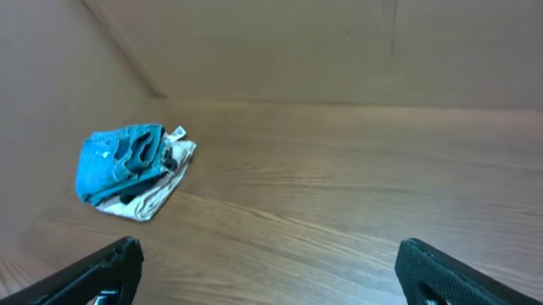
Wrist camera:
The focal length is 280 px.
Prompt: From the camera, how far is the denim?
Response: 74.0 centimeters

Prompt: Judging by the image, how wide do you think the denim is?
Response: 23.9 centimeters

